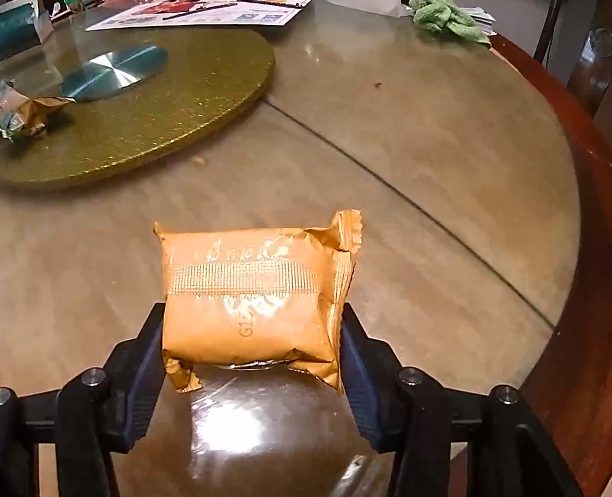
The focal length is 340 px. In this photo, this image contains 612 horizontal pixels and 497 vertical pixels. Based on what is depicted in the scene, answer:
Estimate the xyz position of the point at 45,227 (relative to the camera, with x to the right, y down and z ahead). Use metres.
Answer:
(-0.174, -0.011, 0.180)

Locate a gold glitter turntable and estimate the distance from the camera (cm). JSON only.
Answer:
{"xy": [168, 113], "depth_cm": 22.6}

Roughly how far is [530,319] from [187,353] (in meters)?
0.17

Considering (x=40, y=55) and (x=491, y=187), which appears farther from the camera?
(x=40, y=55)

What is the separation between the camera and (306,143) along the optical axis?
0.24 metres

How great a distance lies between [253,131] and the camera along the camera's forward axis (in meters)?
0.24

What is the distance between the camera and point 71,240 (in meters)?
0.18

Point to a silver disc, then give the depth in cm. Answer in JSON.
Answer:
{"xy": [115, 66], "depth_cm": 26.9}

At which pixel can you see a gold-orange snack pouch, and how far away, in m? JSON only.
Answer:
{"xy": [256, 291], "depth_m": 0.103}

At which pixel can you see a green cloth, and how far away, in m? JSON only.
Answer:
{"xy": [445, 16], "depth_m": 0.358}

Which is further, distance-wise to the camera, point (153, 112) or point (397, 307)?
point (153, 112)

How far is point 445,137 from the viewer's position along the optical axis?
250mm

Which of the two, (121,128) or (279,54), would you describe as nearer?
(121,128)

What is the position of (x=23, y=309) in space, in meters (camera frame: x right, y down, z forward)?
(-0.161, 0.040, 0.145)

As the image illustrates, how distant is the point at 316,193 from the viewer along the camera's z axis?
0.21 metres

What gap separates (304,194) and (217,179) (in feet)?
0.19

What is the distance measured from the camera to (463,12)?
368 mm

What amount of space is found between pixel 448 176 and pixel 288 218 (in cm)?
12.0

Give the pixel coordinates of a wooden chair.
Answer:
(611, 41)

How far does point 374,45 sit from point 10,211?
0.41 m

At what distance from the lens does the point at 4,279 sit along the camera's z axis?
0.505ft

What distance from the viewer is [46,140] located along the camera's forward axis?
20.7cm
